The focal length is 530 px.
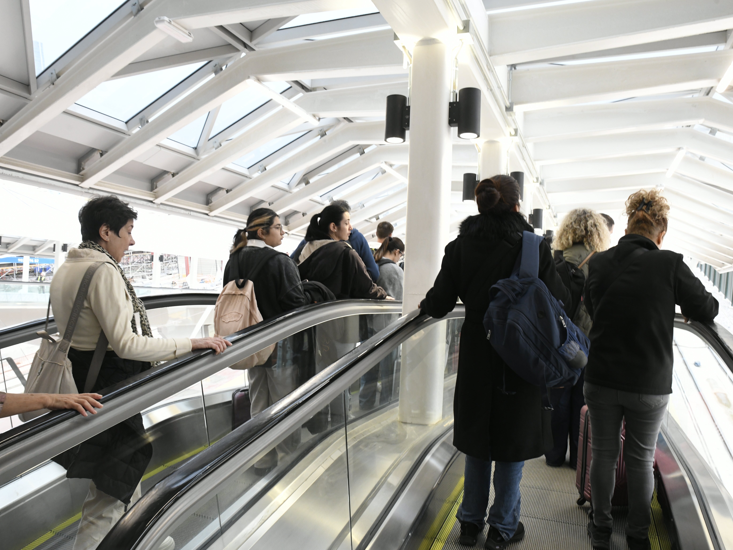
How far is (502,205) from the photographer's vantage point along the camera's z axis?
2.30 metres

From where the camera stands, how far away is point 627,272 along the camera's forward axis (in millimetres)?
2258

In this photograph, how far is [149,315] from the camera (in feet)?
18.8

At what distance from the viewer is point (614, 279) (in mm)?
2293

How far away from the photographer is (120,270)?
2.25 m

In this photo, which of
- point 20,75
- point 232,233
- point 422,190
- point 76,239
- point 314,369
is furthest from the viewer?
point 232,233

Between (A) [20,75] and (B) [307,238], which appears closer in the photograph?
(B) [307,238]

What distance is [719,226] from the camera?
1878cm

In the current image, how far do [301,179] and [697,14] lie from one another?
11.3 m

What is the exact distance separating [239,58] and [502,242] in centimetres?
749

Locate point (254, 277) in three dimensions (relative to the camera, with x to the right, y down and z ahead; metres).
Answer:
(-0.72, 0.02, 3.41)

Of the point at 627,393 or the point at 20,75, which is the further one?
the point at 20,75

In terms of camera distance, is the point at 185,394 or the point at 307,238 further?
the point at 307,238

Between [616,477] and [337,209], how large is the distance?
2551 mm

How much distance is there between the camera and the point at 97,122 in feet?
31.0

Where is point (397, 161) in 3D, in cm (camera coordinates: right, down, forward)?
(83, -301, 1415)

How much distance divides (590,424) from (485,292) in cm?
78

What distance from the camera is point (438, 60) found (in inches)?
180

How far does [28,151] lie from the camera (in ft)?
30.7

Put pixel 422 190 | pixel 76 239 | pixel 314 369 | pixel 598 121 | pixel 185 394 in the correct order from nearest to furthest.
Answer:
pixel 185 394 < pixel 314 369 < pixel 422 190 < pixel 598 121 < pixel 76 239

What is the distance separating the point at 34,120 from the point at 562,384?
28.4 feet

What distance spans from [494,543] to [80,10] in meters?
8.16

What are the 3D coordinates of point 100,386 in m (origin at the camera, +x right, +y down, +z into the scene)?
(-1.11, 0.47, 2.21)
